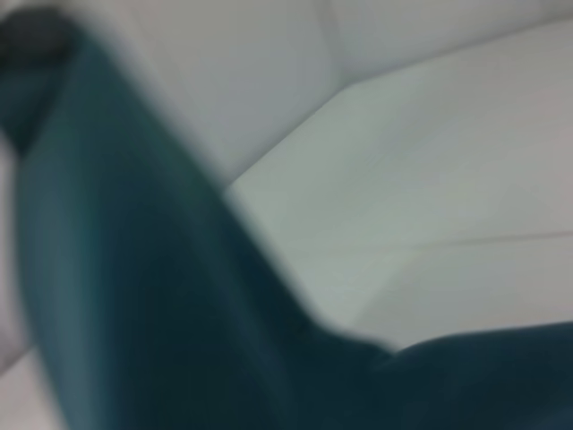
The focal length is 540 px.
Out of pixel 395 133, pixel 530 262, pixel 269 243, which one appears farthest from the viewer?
pixel 395 133

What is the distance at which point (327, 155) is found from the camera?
80.3 centimetres

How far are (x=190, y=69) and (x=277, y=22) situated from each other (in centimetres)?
23.7

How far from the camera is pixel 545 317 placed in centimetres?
31.1

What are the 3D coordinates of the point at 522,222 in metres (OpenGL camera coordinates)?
(0.172, -0.005, -0.409)

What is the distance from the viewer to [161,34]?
81.2 cm

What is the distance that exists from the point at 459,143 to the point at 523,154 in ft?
0.337

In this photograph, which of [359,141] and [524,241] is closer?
[524,241]

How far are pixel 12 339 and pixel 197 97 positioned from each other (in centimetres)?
43.5

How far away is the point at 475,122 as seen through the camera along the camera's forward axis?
642 mm

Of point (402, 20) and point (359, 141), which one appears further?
point (402, 20)

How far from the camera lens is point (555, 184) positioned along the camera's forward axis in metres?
0.437

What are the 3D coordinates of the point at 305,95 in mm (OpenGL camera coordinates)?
(26, 236, -1057)

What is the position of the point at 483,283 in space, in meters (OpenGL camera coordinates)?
(0.128, -0.045, -0.365)

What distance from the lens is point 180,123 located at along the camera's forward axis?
2.739 feet

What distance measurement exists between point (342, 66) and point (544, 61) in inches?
17.79

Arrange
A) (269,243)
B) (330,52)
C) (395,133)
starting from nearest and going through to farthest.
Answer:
(269,243) < (395,133) < (330,52)

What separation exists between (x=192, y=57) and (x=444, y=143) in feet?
1.423

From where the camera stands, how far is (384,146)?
715 millimetres

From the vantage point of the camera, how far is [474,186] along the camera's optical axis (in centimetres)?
49.6

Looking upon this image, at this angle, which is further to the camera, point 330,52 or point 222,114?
point 330,52

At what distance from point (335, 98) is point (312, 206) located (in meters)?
0.536

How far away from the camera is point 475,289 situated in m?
0.362
